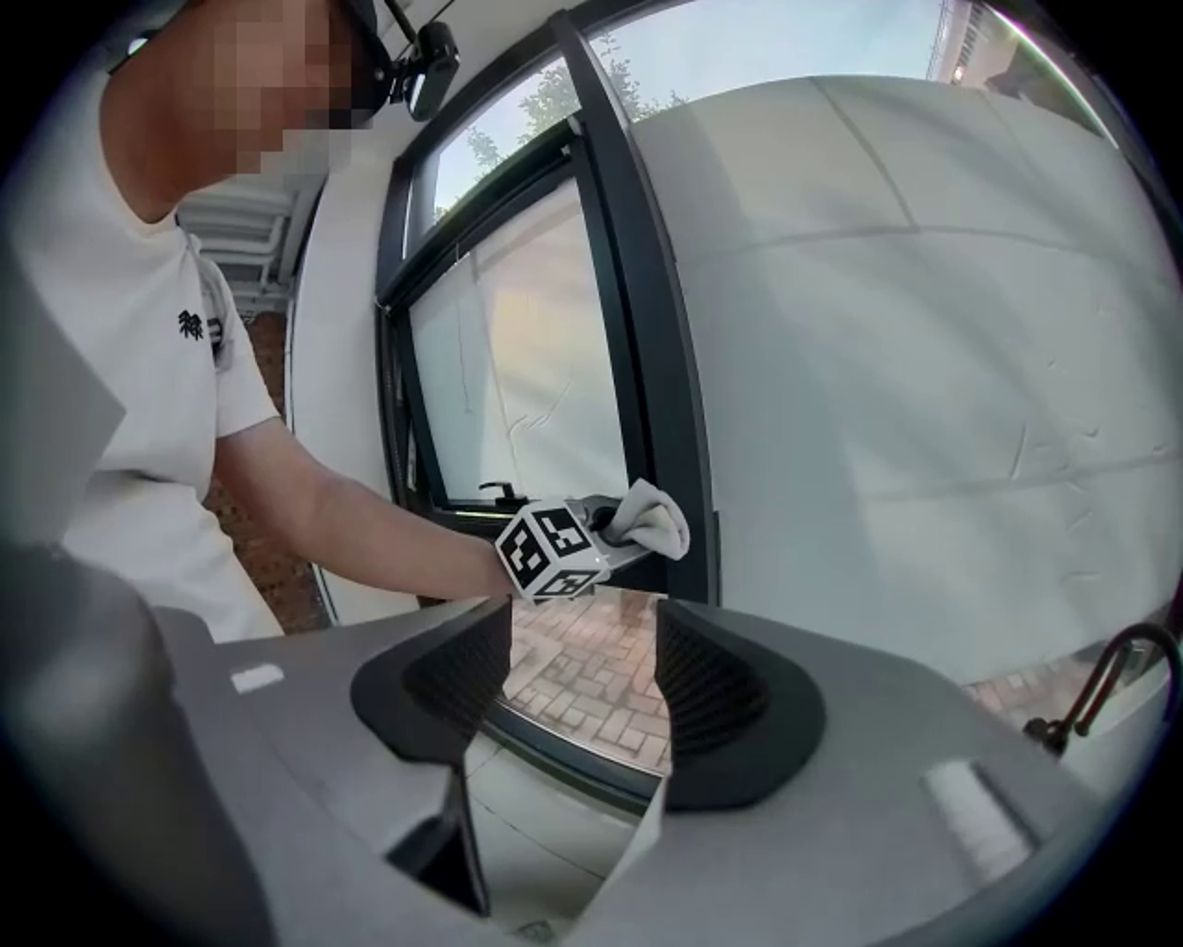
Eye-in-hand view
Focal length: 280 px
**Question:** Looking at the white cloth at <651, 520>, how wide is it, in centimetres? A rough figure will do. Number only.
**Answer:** 7

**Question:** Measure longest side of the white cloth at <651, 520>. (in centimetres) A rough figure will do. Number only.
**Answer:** 10

